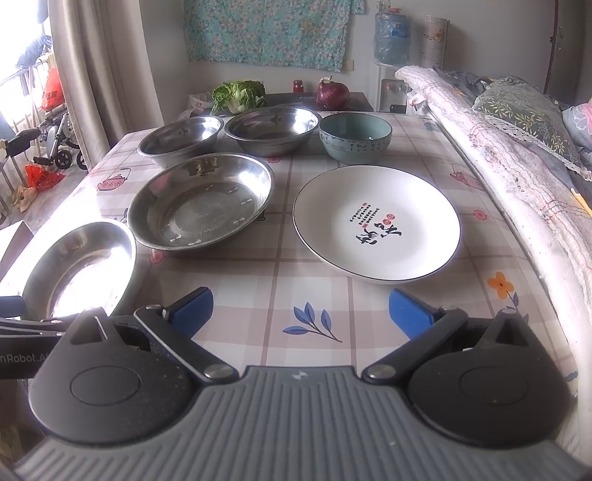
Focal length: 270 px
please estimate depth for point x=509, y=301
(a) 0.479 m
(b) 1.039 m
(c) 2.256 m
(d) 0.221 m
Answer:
(d)
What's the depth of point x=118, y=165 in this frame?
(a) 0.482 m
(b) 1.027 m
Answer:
(a)
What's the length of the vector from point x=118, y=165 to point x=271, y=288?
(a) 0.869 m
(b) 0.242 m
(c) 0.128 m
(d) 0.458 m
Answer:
(d)
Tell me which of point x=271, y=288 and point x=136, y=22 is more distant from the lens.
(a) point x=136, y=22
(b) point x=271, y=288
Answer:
(a)
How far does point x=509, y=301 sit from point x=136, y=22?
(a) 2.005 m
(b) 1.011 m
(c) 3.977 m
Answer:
(a)
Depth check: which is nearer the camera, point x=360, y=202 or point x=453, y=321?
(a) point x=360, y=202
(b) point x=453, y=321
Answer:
(b)
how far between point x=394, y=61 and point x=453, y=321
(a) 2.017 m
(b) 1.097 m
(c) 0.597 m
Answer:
(a)
